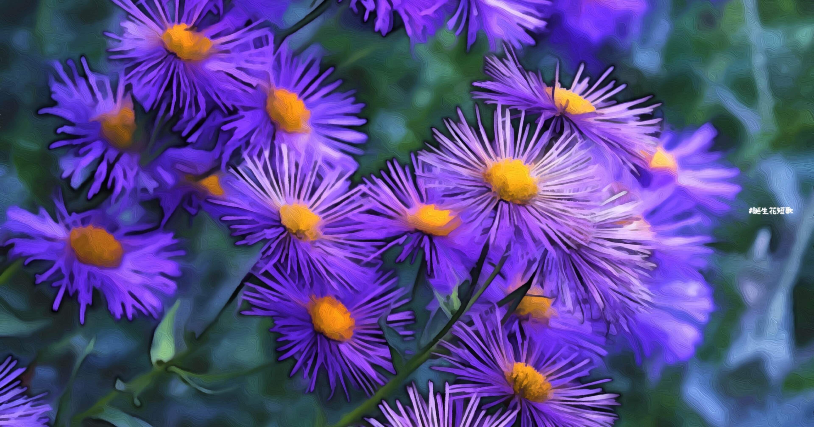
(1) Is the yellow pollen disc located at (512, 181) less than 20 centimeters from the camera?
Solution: Yes.
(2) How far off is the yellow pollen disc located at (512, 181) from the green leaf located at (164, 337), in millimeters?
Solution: 92 millimeters.
